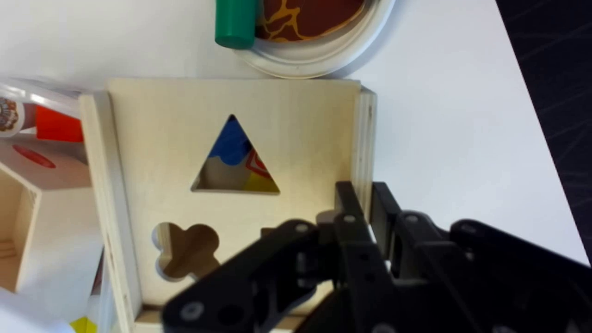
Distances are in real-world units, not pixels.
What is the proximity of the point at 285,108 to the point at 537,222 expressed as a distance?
0.258 m

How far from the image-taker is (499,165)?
28.4 cm

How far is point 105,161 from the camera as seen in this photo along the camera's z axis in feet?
0.579

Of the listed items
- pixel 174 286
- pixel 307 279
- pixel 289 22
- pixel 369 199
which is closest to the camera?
pixel 307 279

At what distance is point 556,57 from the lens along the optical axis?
0.903m

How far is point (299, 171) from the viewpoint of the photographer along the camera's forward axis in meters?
0.177

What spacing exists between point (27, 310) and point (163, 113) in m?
0.198

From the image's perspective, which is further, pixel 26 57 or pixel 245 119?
pixel 26 57

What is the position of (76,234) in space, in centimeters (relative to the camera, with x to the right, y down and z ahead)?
(-17.6, 5.3, 26.9)

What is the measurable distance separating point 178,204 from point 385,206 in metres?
0.112

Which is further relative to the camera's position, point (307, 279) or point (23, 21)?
point (23, 21)

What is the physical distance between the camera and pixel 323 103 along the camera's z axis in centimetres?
16.7

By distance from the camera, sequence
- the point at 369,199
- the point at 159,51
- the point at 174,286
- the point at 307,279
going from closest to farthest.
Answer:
the point at 307,279 < the point at 369,199 < the point at 174,286 < the point at 159,51

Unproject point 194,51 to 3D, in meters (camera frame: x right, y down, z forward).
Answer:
(-0.089, -0.100, 0.291)

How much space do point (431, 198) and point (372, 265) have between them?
0.227 metres

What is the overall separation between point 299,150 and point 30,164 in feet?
0.741

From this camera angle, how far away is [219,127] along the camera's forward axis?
174mm

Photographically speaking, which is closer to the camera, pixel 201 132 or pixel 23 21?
pixel 201 132

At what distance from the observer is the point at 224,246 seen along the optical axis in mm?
191

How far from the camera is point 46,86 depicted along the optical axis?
0.976ft

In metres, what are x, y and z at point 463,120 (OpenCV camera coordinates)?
(0.135, -0.039, 0.278)

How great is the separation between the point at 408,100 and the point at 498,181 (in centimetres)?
10.5

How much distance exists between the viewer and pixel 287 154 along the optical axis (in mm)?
175
